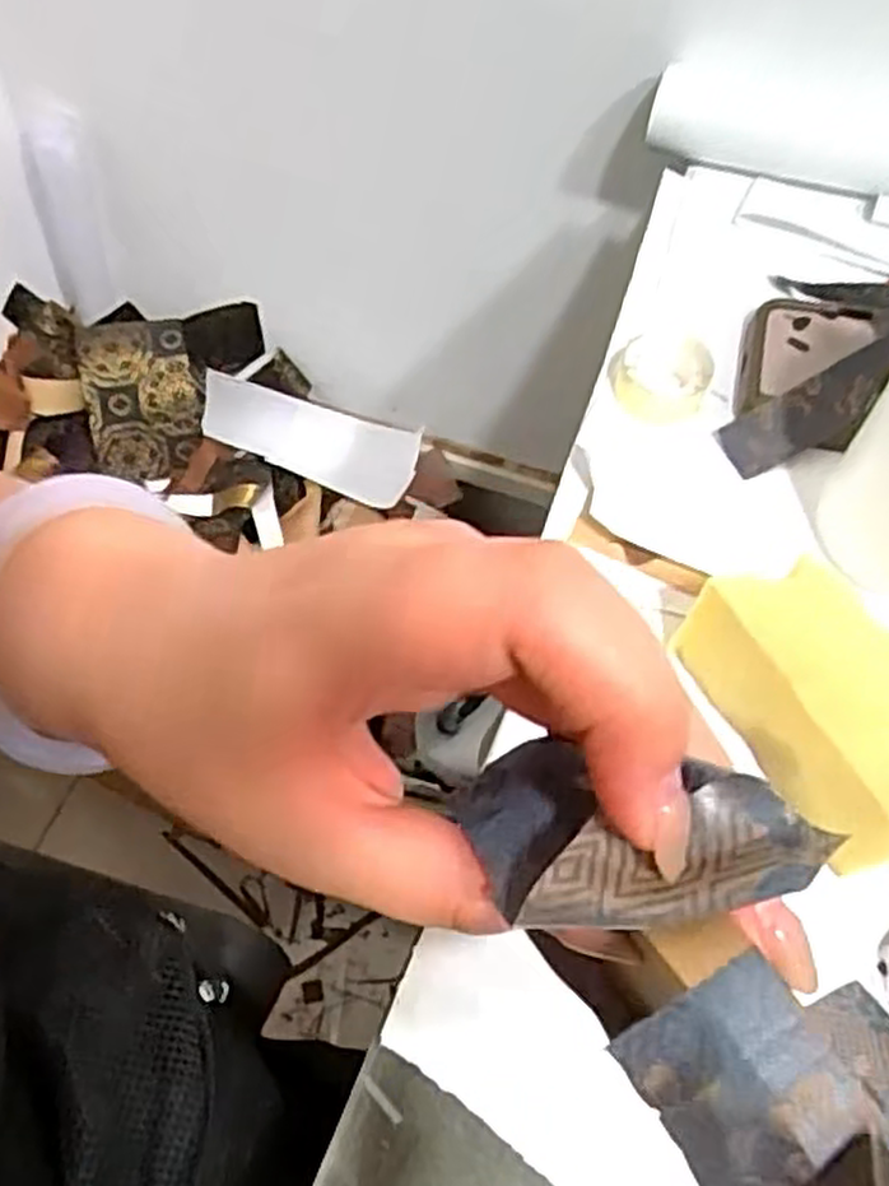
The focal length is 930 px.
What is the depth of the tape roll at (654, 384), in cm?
42.7
